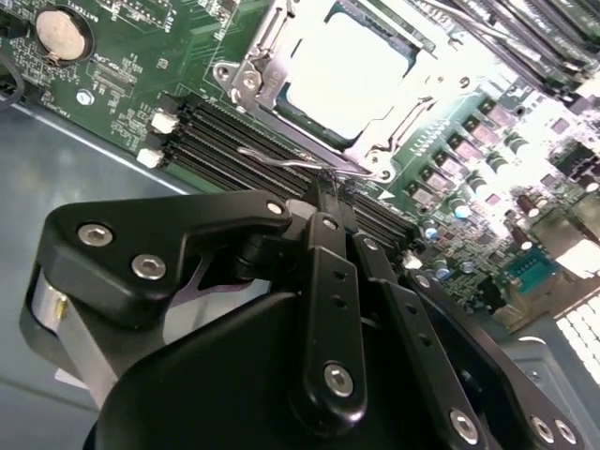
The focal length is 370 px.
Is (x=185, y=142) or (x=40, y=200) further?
(x=40, y=200)

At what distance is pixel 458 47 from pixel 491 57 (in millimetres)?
16

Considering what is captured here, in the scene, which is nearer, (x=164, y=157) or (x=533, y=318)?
(x=164, y=157)

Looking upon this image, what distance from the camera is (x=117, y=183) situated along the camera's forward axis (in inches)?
7.36

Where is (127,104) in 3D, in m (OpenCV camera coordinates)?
(-0.083, -0.058, 0.179)

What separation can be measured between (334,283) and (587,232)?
0.550 feet

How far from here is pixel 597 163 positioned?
0.18m

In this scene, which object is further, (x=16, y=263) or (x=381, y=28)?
(x=16, y=263)

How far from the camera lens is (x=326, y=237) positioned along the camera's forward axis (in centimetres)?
11.0

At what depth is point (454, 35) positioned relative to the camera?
0.508 feet

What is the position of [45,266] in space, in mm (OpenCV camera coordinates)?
(-48, 8, 69)

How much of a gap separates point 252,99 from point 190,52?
34 millimetres

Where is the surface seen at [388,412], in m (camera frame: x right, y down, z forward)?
(0.017, 0.035, 0.069)

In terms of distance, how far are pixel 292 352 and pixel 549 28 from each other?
16.8 centimetres

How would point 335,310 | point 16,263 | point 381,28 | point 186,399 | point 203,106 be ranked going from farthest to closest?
point 16,263 → point 203,106 → point 381,28 → point 335,310 → point 186,399

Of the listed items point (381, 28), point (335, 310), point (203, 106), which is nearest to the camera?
point (335, 310)

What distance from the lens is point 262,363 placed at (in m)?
0.07

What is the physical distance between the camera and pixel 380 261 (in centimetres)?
11.6

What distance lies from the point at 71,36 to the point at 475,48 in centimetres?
17.3

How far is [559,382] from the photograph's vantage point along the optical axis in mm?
176

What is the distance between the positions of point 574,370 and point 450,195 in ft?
0.34

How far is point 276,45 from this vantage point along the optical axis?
0.513ft

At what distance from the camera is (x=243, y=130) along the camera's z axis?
181mm
